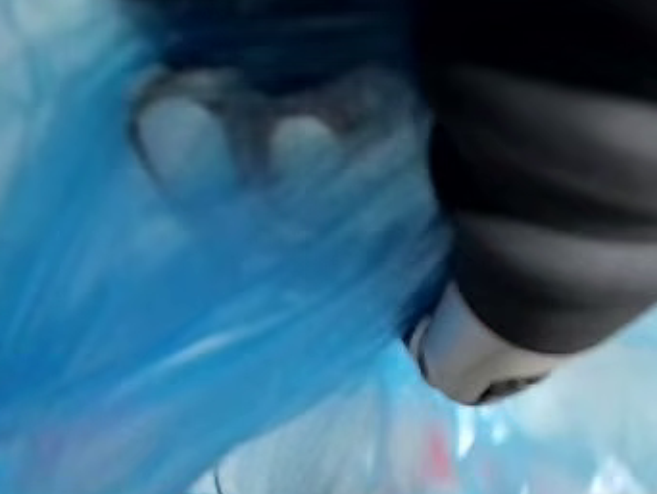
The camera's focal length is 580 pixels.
Q1. distance the point at [412, 333] and the point at [175, 141]
A. 3 cm
B. 5 cm
C. 1 cm
D. 2 cm
A1. B.

Q2. What distance separates the point at [412, 333] from the camera?
A. 9 cm
B. 14 cm
C. 6 cm
D. 21 cm
A2. A.

Q3. Compute the depth of the point at [121, 77] in camera coordinates.
A. 5 cm
B. 9 cm
A3. B.

Q4. Depth estimate for the point at [175, 141], please.
A. 2 cm
B. 1 cm
C. 4 cm
D. 9 cm
A4. D.

Q5. the point at [212, 195] vs the point at [304, 41], which is further away
A. the point at [304, 41]
B. the point at [212, 195]
A5. B.

Q6. The point at [538, 352] is how far from the camera?
A. 23 cm
B. 7 cm
C. 4 cm
D. 13 cm
A6. B.

Q7. I want to know how far the point at [312, 147] is from the camera.
A. 5 cm
B. 9 cm
C. 25 cm
D. 15 cm
A7. B.

Q8. From the point at [538, 352], how far is the point at [312, 147]?
A. 3 cm
B. 4 cm
A8. B.

